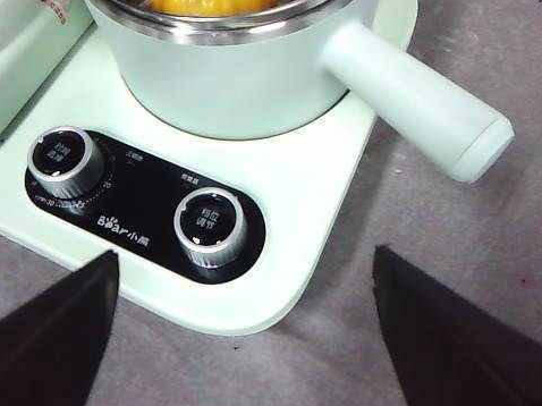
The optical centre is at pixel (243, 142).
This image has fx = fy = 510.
Q1. Where in 3D space is the handle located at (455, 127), relative to the camera? Use the camera axes x forward, y right, z down and give the answer in inches.
A1. (7.9, 3.2, -0.2)

